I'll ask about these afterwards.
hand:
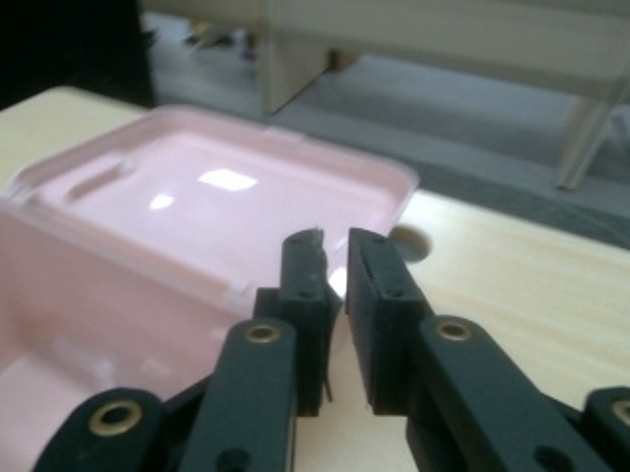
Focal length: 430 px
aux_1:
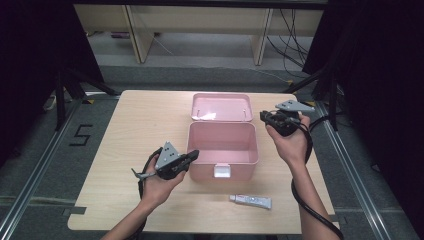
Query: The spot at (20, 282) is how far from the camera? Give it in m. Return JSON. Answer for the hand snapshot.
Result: {"result_m": 0.255}
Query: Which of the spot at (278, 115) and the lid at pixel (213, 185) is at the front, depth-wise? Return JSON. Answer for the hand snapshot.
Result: {"result": "lid at pixel (213, 185)"}
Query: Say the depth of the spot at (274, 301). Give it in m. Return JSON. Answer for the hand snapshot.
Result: {"result_m": 0.081}
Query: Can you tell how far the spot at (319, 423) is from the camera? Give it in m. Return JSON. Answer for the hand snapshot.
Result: {"result_m": 0.265}
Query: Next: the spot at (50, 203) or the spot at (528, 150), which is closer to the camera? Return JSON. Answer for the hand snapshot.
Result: {"result": "spot at (50, 203)"}
